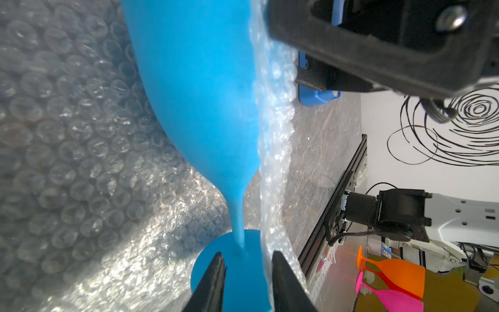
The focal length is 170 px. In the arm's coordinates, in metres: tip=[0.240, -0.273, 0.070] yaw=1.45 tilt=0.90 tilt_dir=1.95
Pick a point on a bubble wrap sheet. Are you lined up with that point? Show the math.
Bubble wrap sheet: pixel (111, 216)
Spot straight below the gripper: (248, 255)
Offset right in the image ≈ -0.049 m
Offset up in the image ≈ 0.018 m
Image right, in the arm's axes = (cos(yaw), sin(yaw)) = (cos(1.45), sin(1.45)) = (0.121, 0.993)
Image up, in the arm's axes = (-sin(yaw), cos(yaw)) = (-0.993, 0.121)
Move = offset right × image right + offset up × image up = -0.049 × (0.121, 0.993) + 0.018 × (-0.993, 0.121) = (-0.024, -0.046) m
Target = tip + move = (0.240, -0.273) + (-0.024, -0.046) = (0.216, -0.319) m
Length of the move = √((-0.024)² + (-0.046)²) = 0.052 m
Lined up (within 0.02 m)? 0.052 ≥ 0.02, so no
